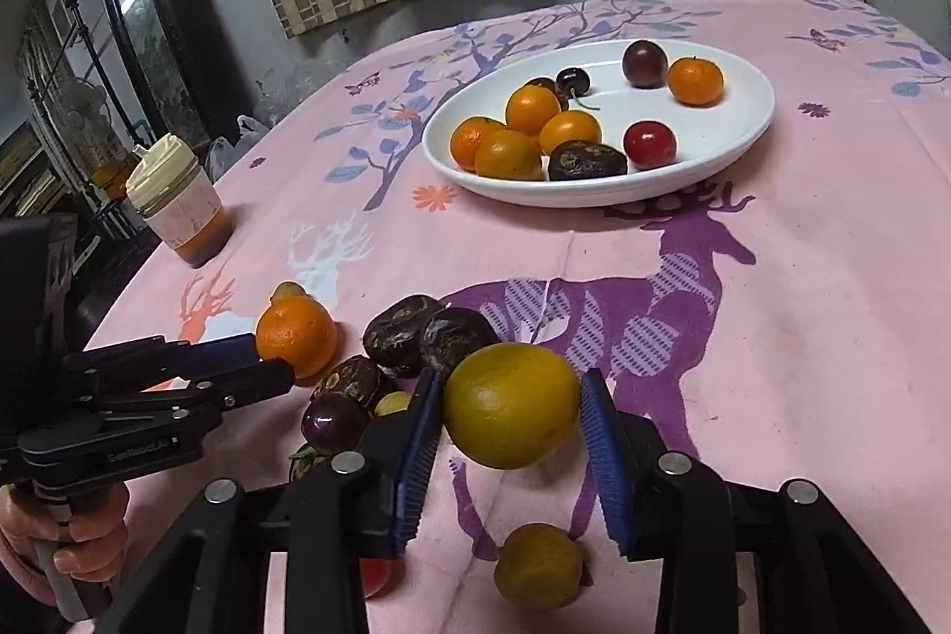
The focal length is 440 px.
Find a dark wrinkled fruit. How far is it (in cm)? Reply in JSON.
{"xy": [575, 159], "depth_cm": 22.3}
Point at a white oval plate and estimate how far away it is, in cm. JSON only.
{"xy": [717, 133], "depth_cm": 26.1}
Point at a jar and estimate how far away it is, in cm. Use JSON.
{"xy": [172, 191], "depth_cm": 30.6}
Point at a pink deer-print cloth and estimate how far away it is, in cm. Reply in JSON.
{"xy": [856, 313], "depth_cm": 14.6}
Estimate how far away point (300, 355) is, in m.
0.199
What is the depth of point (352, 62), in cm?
122.9
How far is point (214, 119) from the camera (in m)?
1.285
